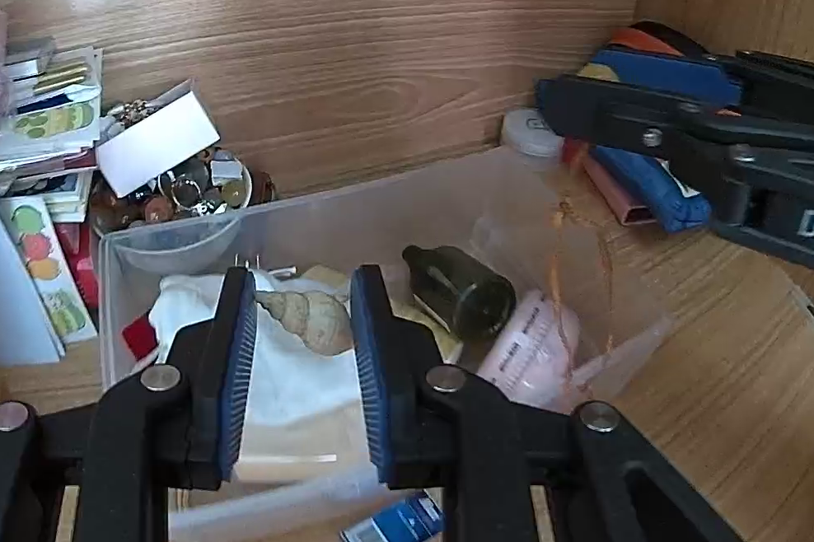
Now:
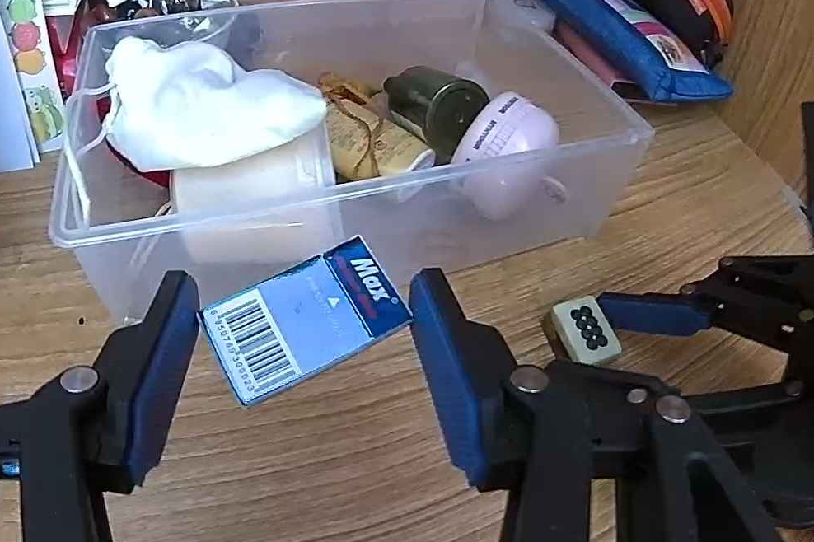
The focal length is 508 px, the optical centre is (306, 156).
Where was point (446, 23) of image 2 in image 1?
[467, 187]
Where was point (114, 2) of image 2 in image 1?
[122, 193]
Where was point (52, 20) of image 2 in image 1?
[60, 226]
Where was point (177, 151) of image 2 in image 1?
hidden
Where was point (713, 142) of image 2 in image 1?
[722, 254]
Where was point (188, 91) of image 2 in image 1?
hidden
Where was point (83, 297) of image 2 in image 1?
hidden
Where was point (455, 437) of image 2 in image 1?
on the gripper
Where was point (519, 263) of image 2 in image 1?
hidden
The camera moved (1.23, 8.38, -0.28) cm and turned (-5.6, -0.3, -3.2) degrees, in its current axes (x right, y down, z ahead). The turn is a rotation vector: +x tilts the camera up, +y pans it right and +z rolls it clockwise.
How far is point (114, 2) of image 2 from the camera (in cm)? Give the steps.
Same point in image 1: (122, 193)
Lens distortion: too large to triangulate
Depth by eye ≈ 29.1 cm
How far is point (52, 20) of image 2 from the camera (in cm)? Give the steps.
Same point in image 1: (60, 226)
Lens distortion: too large to triangulate
Depth by eye ≈ 25.6 cm
